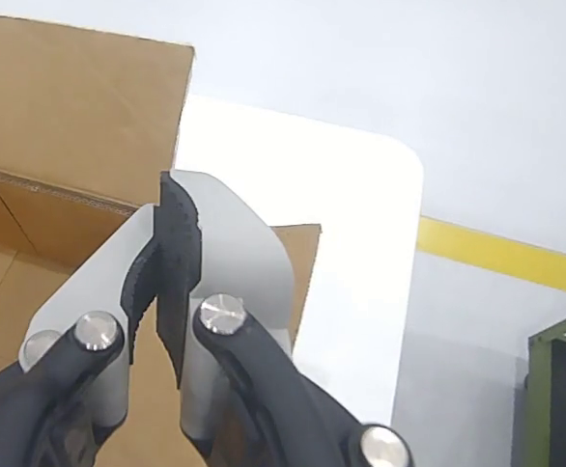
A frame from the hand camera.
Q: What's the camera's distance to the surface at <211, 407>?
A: ~0.1 metres
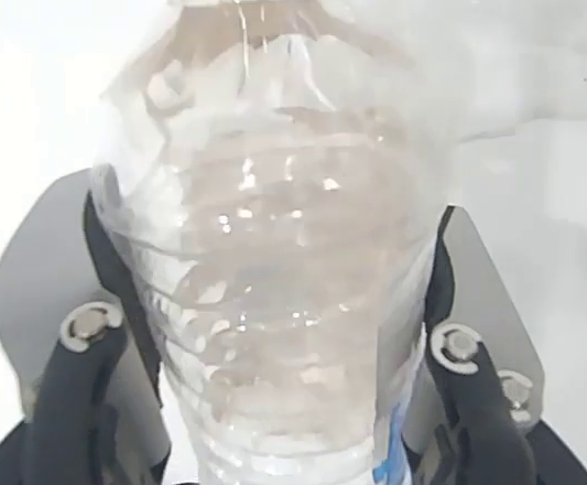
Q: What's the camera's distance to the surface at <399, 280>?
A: ~0.1 metres
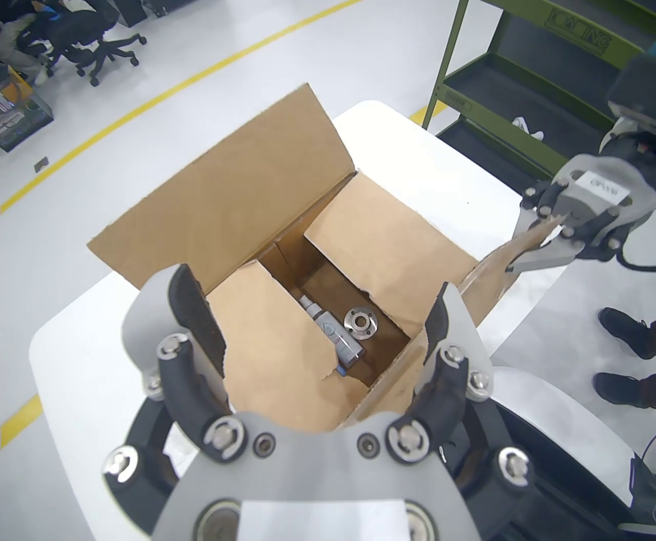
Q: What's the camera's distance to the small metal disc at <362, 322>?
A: ~0.4 metres
